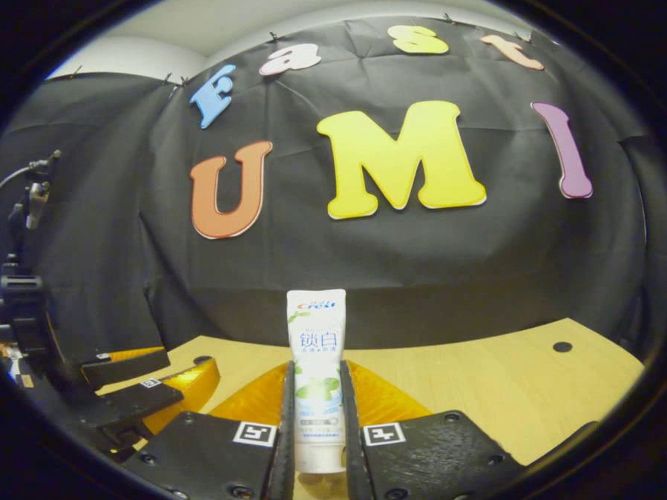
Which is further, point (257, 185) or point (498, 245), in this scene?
point (257, 185)

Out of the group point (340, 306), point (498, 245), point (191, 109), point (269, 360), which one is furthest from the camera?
point (191, 109)

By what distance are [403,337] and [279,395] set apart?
46.8 centimetres

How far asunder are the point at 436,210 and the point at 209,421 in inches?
19.90

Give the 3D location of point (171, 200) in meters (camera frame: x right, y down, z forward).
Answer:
(-0.545, -0.196, 0.651)

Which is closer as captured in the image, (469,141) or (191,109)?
(469,141)

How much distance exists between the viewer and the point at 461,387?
1.010 ft

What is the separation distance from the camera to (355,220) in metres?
0.509

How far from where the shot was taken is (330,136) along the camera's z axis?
1.687ft

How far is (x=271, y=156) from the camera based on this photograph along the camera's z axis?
22.48 inches

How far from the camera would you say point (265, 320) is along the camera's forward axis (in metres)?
0.568

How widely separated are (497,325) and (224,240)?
2.437 ft

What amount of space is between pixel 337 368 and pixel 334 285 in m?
0.394

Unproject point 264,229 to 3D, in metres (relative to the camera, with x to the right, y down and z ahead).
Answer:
(-0.170, -0.058, 0.567)

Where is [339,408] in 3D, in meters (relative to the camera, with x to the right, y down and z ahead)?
(0.004, 0.093, 0.097)

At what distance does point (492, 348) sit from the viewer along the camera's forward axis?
0.410 meters

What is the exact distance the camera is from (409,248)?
0.473m

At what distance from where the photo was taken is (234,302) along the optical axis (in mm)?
588

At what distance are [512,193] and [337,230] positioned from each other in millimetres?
407

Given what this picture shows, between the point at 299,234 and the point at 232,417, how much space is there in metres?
0.491

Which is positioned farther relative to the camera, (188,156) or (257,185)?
(188,156)

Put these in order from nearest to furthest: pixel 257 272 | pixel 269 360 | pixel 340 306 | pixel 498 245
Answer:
pixel 340 306, pixel 498 245, pixel 269 360, pixel 257 272

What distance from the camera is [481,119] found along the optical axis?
1.277ft
